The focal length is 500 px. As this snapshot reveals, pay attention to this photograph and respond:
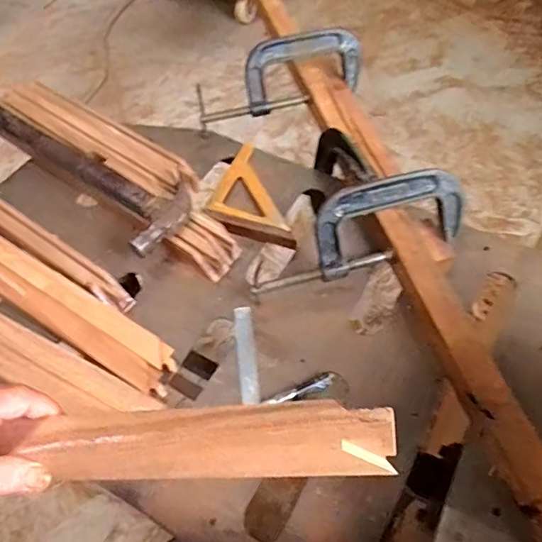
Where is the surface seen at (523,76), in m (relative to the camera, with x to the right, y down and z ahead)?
(1.108, -0.855, 2.177)

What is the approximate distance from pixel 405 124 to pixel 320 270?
157.3 cm

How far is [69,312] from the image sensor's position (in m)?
0.573

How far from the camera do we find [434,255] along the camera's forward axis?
61.1cm

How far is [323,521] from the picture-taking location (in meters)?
0.480

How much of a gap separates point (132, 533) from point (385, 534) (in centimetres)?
95.4

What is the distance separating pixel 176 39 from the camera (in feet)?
7.723

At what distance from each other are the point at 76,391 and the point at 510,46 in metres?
2.450

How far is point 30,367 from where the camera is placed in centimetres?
53.4

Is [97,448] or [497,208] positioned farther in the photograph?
[497,208]

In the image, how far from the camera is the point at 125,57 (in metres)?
2.265

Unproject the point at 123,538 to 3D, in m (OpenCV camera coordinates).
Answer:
(-0.359, 0.651, 1.208)

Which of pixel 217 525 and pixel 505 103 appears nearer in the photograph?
pixel 217 525

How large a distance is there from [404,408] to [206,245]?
309 millimetres

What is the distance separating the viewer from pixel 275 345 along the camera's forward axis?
1.919 feet

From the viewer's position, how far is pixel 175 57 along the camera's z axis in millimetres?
2278

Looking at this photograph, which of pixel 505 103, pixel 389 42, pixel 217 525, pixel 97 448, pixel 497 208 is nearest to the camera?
pixel 97 448

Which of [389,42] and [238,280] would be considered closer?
[238,280]

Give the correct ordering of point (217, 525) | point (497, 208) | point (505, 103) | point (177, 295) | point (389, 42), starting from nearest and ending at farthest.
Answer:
point (217, 525), point (177, 295), point (497, 208), point (505, 103), point (389, 42)

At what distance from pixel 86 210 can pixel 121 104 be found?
145.0cm

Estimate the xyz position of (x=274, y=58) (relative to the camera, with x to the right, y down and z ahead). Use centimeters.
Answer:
(0.6, -33.1, 77.1)

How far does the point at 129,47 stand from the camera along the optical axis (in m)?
2.318

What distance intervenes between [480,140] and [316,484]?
1.820 metres
